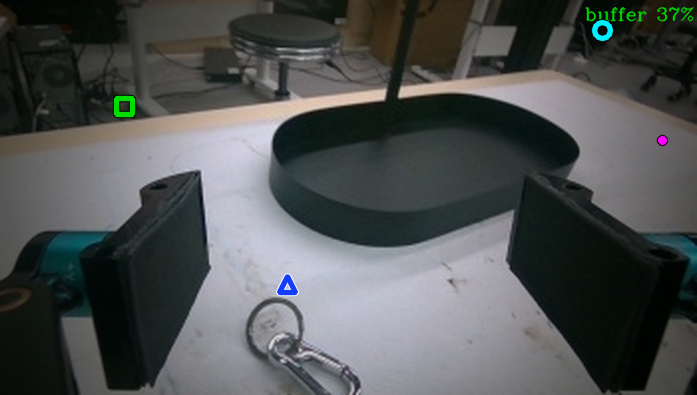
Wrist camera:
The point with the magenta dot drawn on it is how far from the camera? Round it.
0.5 m

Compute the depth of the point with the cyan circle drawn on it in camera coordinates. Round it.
3.7 m

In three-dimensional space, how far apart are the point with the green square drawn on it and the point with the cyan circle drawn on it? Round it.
3.7 m

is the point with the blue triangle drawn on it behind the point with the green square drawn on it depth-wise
no

